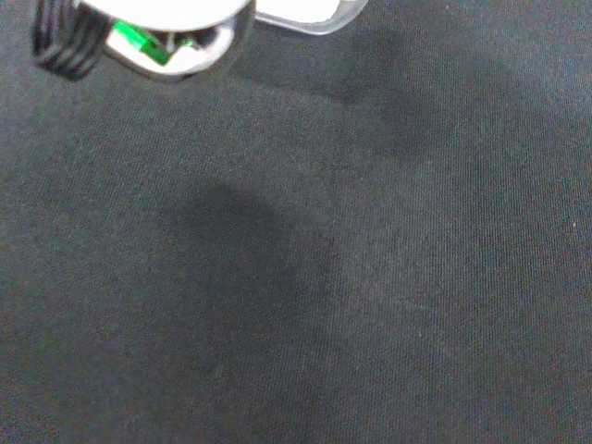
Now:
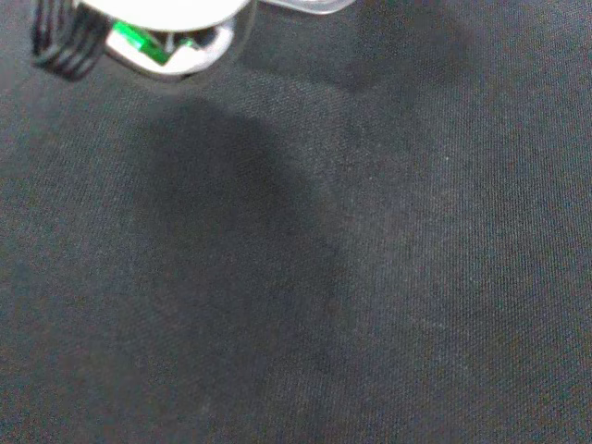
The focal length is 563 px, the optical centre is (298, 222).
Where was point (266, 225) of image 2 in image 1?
[270, 219]
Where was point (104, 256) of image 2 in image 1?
[131, 245]
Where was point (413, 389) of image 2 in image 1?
[397, 360]
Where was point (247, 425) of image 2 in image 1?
[254, 388]
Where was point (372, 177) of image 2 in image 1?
[363, 178]
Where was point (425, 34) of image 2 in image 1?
[411, 52]
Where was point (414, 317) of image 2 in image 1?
[398, 299]
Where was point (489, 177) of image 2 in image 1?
[466, 178]
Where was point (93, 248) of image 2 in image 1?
[121, 238]
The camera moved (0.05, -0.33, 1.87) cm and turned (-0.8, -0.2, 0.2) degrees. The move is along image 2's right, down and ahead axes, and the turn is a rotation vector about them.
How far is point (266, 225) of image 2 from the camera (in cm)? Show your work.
In image 1: (270, 219)
Lens distortion: small
Corrected for the turn = (270, 219) rotated by (0.8, 0.2, -0.2) degrees = (272, 211)
Disparity in y = 211 − 225 = -14 px
Pixels from centre = 211 − 222 = -11 px
Depth = (focal length × move down − pixels from centre × move ahead) ÷ disparity = (563 × (-0.33) − (-11) × 1.87) ÷ (-14) = (-185.79 − (-20.57)) ÷ (-14) = -165.22 ÷ (-14) = 11.8 cm
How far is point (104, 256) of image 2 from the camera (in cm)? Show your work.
In image 1: (131, 245)
Lens distortion: small
Corrected for the turn = (131, 245) rotated by (0.8, 0.2, -0.2) degrees = (133, 238)
Disparity in x = 133 − 104 = 29 px
Pixels from centre = 133 − 298 = -165 px
Depth = (focal length × move right − pixels from centre × move ahead) ÷ disparity = (563 × 0.05 − (-165) × 1.87) ÷ 29 = (28.15 − (-308.55)) ÷ 29 = 336.7 ÷ 29 = 11.6 cm
